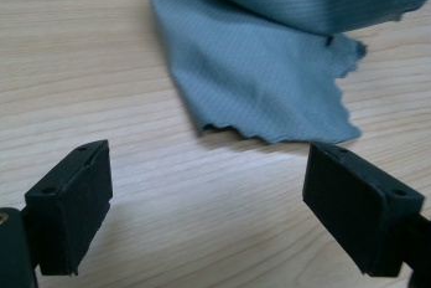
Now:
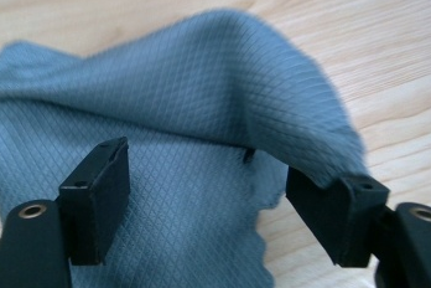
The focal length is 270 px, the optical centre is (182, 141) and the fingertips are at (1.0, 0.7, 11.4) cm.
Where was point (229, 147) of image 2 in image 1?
[315, 35]
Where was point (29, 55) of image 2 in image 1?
out of view
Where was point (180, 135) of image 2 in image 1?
[279, 24]
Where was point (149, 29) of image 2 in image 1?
out of view
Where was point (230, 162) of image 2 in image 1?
[314, 44]
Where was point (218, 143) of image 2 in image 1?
[307, 31]
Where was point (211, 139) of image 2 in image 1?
[301, 27]
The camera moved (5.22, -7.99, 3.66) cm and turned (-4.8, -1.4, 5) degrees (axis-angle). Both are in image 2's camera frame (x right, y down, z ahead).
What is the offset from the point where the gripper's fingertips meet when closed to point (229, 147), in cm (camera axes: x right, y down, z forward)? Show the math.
Same point in image 1: (315, 35)
Lens distortion: small
Corrected for the turn = (315, 35) rotated by (4.8, 1.4, -5) degrees = (317, -6)
Disparity in y = -6 - 147 = -153 px
Pixels from centre = -6 - 141 = -147 px
Depth = (focal length × move down - pixels from centre × move ahead) / disparity = (270 × (-7.99) - (-147) × 3.66) / (-153) = (-2157.3 - (-538.02)) / (-153) = -1619.28 / (-153) = 10.6 cm
Right of the camera = (x - centre x) × depth / focal length = (229 - 182) × 10.6 / 270 = 1.8 cm
Down from the camera = (y - centre y) × depth / focal length = (147 - 141) × 10.6 / 270 = 0.2 cm
Offset = (right, down, depth) - fingertips = (1.8, 0.2, 10.6) - (1.0, 0.7, 11.4) = (0.8, -0.5, -0.8) cm
Between the fingers? yes
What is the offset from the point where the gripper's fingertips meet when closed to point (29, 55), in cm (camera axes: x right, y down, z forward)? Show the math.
Same point in image 1: out of view, so can't triangulate
Estimated depth ≈ 11.0 cm
Right of the camera = (x - centre x) × depth / focal length = (29 - 182) × 11.0 / 270 = -6.2 cm
Down from the camera = (y - centre y) × depth / focal length = (55 - 141) × 11.0 / 270 = -3.5 cm
Offset = (right, down, depth) - fingertips = (-6.2, -3.5, 11.0) - (1.0, 0.7, 11.4) = (-7.2, -4.2, -0.4) cm
Between the fingers? no
